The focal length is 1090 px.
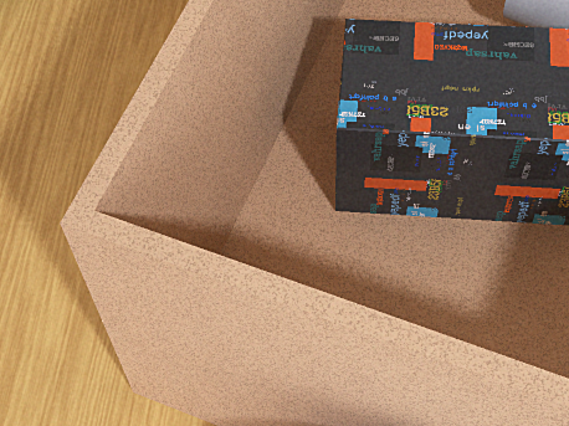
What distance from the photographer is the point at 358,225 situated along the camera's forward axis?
57.7 centimetres

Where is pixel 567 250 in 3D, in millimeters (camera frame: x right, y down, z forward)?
(146, 19, 566)

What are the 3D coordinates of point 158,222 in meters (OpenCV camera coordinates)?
(-0.054, 0.004, 0.463)

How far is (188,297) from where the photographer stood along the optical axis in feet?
1.317

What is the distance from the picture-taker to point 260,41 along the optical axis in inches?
20.43

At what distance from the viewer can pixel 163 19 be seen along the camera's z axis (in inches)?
25.88

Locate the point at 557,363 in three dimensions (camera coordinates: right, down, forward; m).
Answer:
(0.134, 0.074, 0.535)

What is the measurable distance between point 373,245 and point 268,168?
74 millimetres

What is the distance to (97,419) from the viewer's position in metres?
0.531

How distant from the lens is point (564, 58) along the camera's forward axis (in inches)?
20.90

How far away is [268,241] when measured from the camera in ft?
1.884

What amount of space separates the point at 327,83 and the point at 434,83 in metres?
0.110

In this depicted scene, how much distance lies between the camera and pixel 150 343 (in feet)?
1.518

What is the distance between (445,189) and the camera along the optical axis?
1.813 ft
